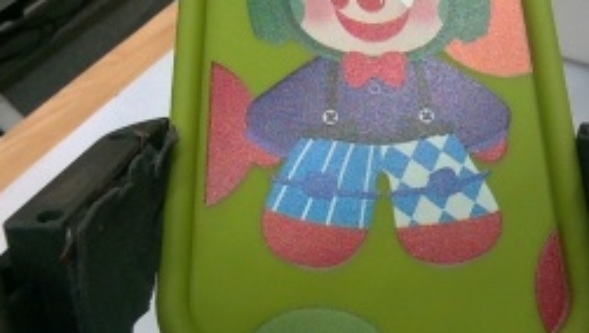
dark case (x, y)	dark case not visible
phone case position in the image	(378, 123)
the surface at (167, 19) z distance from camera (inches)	20.0
